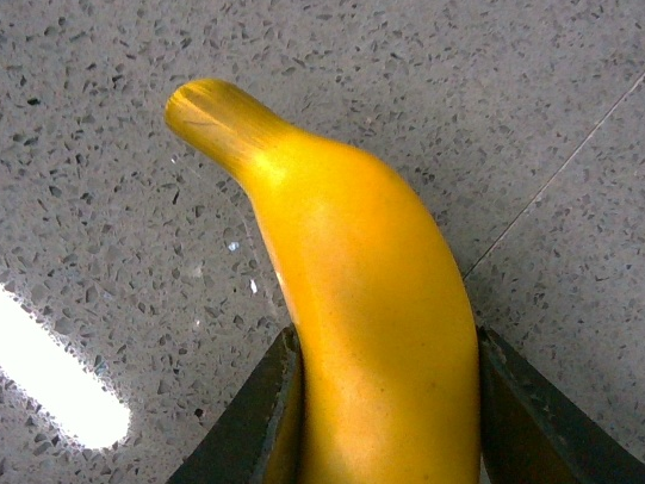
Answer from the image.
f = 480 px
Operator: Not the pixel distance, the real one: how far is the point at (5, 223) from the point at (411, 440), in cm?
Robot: Looks like 10.2 centimeters.
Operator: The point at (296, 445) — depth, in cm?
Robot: Somewhere near 8.4 centimeters.
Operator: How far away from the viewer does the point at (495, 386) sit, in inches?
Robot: It's about 3.3 inches away.
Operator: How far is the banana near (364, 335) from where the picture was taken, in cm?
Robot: Estimated at 8.2 centimeters.
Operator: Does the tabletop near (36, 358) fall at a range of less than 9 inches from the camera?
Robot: yes
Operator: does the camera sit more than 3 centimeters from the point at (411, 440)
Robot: yes
